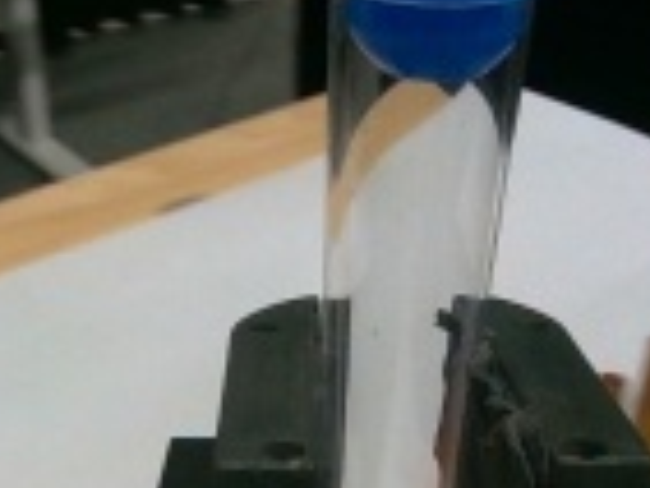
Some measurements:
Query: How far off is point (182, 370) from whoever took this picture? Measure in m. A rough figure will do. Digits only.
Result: 0.40
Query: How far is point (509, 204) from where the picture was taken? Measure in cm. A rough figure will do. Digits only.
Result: 54
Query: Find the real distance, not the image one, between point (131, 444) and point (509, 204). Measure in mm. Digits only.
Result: 263
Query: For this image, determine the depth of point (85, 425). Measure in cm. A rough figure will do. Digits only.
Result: 37
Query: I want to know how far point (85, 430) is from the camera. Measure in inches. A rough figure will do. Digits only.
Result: 15
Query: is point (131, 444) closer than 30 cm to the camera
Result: No.
